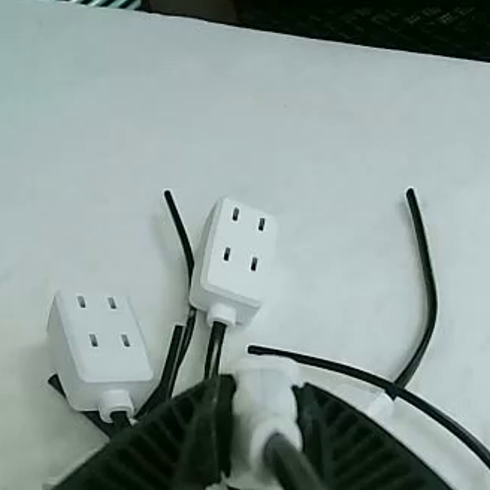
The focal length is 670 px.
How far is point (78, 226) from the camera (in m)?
0.319
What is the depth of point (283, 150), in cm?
35.6
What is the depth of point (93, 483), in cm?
9.7
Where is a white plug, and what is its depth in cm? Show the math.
Position in the image: (99, 351)
Edge pixels: (54, 367), (142, 340)
Apparent size = √((142 − 54)² + (367 − 340)²) = 92 px
Physical size ≈ 3.3 cm
Depth = focal length × physical size ÷ apparent size = 670 × 3.3 ÷ 92 = 24.0 cm
